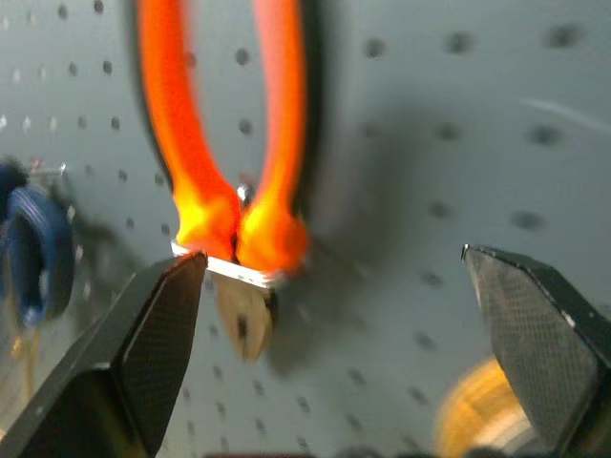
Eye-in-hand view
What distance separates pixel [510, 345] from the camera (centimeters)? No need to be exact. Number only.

8

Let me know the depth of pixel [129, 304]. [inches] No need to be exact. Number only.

3

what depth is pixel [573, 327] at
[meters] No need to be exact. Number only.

0.06

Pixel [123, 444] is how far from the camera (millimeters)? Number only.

66

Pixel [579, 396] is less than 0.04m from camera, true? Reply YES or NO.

NO.

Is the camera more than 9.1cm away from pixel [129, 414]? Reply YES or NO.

NO.

